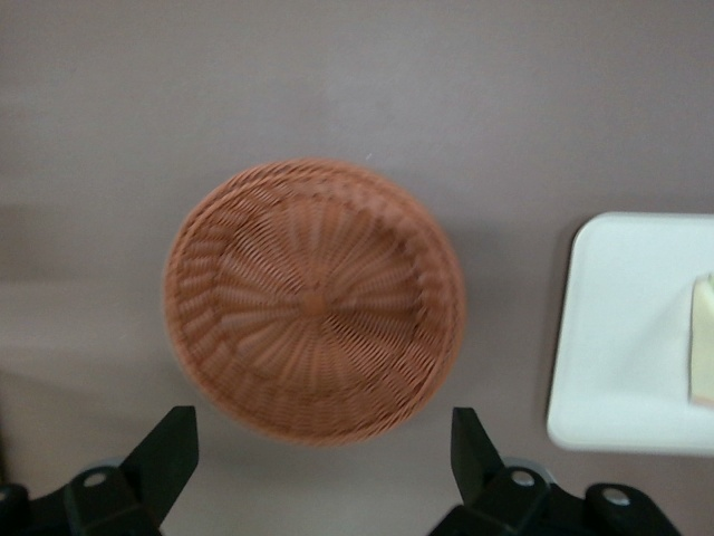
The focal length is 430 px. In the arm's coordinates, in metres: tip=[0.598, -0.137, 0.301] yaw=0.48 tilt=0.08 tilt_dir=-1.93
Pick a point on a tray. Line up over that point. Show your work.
Tray: at (625, 336)
Where the gripper would land: (362, 263)
Error right in the picture: about 0.281 m
Error up in the picture: about -0.083 m
Picture right, in the arm's axes = (cos(yaw), sin(yaw)) = (cos(0.48), sin(0.48)) = (0.887, 0.462)
Picture up, in the arm's axes = (-sin(yaw), cos(yaw)) = (-0.462, 0.887)
Move = error right * picture right + error up * picture up = 0.281 * (0.887, 0.462) + (-0.083) * (-0.462, 0.887) = (0.288, 0.056) m
New position = tip + move = (0.598, -0.137) + (0.288, 0.056) = (0.886, -0.081) m
Length of the move = sqrt(0.288^2 + 0.056^2) = 0.293 m
Lined up already (within 0.02 m)? 0.293 >= 0.02, so no
